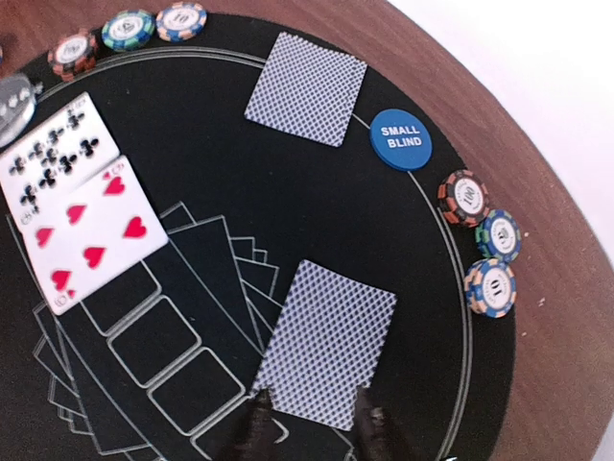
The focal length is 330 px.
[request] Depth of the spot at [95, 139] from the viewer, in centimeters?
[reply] Maybe 17.0 centimeters.
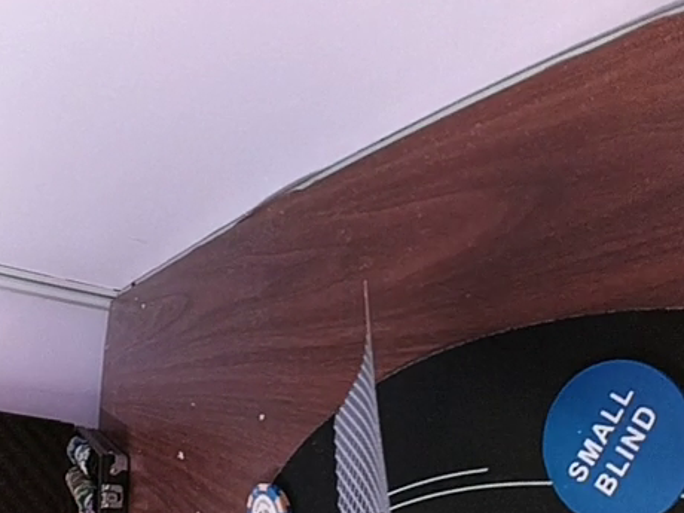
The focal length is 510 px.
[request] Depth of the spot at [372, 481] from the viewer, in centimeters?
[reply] Maybe 10.3 centimeters.
